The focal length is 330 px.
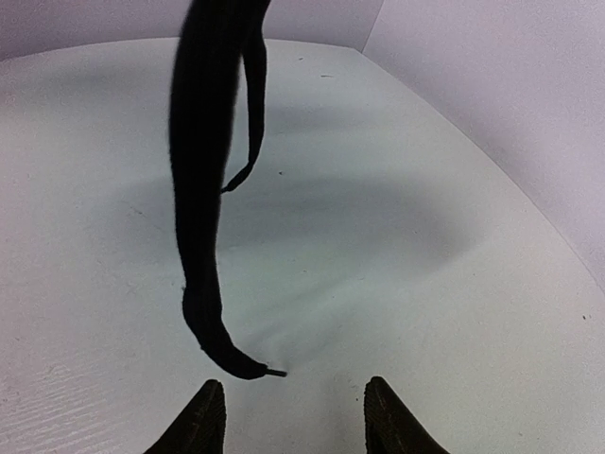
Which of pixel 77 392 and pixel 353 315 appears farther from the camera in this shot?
pixel 353 315

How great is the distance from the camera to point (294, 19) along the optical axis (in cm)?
53.7

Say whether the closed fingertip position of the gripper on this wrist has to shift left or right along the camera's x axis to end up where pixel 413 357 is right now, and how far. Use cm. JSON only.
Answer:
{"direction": "right", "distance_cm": 7.3}

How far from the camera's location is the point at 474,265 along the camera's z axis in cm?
26.3

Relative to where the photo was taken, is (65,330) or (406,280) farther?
(406,280)

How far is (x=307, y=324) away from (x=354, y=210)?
114 mm

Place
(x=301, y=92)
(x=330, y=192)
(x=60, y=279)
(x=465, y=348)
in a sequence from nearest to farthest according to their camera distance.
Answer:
1. (x=60, y=279)
2. (x=465, y=348)
3. (x=330, y=192)
4. (x=301, y=92)

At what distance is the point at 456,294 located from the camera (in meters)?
0.233

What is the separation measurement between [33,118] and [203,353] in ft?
0.899

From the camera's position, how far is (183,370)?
147 millimetres

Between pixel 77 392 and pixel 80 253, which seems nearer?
pixel 77 392

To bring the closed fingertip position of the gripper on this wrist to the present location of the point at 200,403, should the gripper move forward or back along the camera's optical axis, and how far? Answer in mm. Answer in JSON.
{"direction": "back", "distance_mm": 18}

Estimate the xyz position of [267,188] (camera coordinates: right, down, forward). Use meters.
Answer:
(-0.021, -0.030, 0.250)

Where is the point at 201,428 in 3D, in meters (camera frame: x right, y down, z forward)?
(-0.023, 0.050, 0.068)

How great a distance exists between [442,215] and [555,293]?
6.63 inches

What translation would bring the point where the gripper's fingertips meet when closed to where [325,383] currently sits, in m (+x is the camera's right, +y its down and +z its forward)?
(0.014, 0.033, 0.069)

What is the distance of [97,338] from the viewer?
14.2 centimetres

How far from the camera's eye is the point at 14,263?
0.148 metres

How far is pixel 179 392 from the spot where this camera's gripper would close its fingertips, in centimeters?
8.0

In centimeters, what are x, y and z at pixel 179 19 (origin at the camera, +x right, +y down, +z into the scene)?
(-18.0, -32.3, 41.2)

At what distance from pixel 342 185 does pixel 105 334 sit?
215 millimetres

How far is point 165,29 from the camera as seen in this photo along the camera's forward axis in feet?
1.362

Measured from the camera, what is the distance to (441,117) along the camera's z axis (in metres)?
0.487

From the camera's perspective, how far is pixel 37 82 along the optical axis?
0.876ft

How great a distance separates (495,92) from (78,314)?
611mm

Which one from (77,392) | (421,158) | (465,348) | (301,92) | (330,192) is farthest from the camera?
(301,92)

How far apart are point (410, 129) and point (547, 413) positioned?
369 mm
